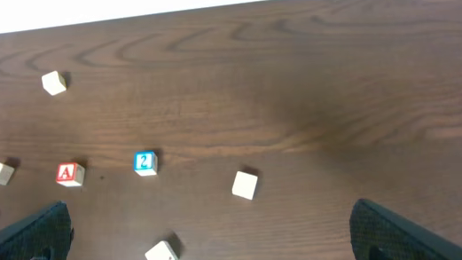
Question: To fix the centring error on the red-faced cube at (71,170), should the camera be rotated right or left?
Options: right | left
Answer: left

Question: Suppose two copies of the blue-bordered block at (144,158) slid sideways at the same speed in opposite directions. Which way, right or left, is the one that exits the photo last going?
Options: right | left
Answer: right

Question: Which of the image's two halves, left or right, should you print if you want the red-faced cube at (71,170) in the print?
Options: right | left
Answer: left

